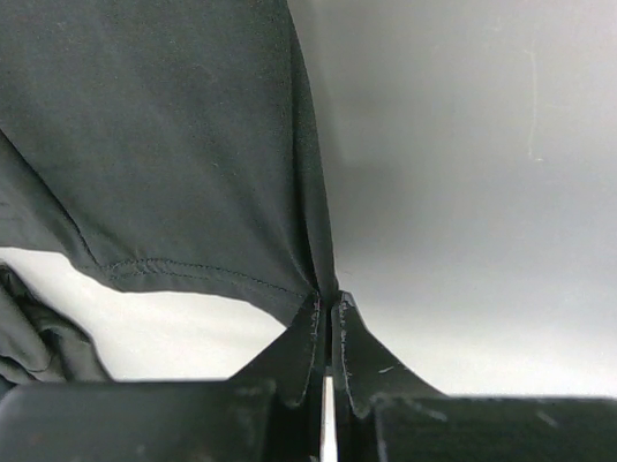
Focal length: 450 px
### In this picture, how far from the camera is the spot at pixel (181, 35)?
Roughly 11.3 cm.

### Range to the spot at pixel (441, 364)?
18.7 cm.

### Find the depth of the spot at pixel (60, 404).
It's about 3.4 cm away.

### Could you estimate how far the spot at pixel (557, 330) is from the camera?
Maybe 15.1 cm.

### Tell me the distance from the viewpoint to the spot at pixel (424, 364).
That's 19.1 cm.

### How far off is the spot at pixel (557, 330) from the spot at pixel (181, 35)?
Around 14.9 cm, point to point.

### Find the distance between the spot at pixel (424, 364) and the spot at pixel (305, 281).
I get 7.4 cm.

